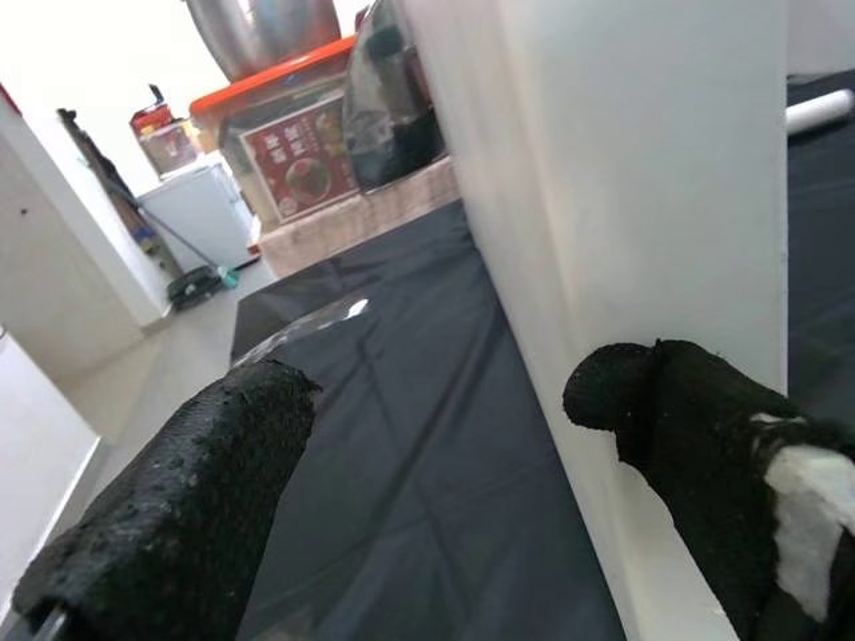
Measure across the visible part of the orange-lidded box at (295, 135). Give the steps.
Real span ≈ 26.4 cm
Endpoints: (269, 69), (324, 206)
Apparent span = √((324 − 269)² + (206 − 69)²) = 148 px
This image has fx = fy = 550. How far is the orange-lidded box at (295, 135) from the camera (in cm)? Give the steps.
Distance from the camera = focal length × real span / apparent span = 550 × 26.4 / 148 = 98.1 cm
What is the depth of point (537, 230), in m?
0.10
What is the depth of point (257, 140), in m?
1.02
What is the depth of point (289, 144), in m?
1.03
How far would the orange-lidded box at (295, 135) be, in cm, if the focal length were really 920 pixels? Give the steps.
Distance from the camera = focal length × real span / apparent span = 920 × 26.4 / 148 = 164.1 cm
